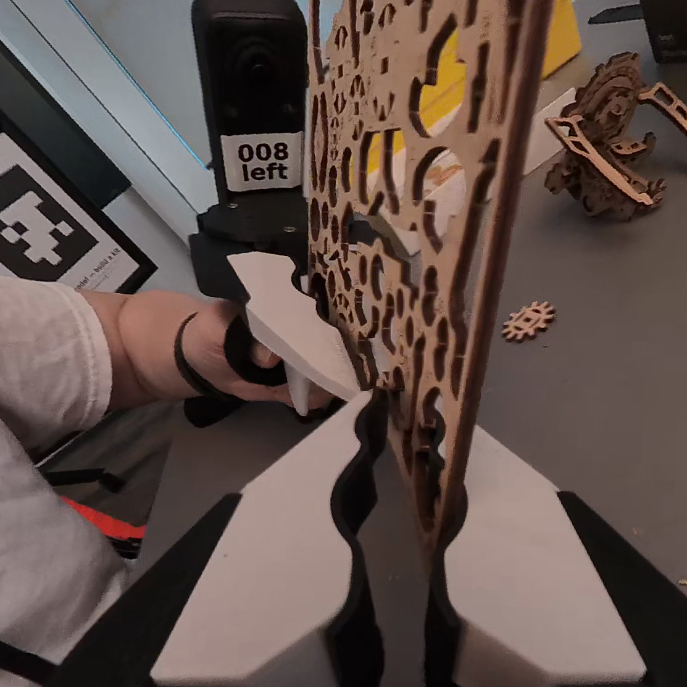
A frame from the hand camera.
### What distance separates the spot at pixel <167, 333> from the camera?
Around 17.1 in.

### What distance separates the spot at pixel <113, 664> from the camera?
Around 2.5 in.

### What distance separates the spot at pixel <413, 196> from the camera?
Around 4.6 in.

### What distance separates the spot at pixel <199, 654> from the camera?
Around 2.5 in.

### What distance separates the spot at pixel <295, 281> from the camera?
Around 8.6 in.

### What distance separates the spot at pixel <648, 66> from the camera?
Around 16.7 in.

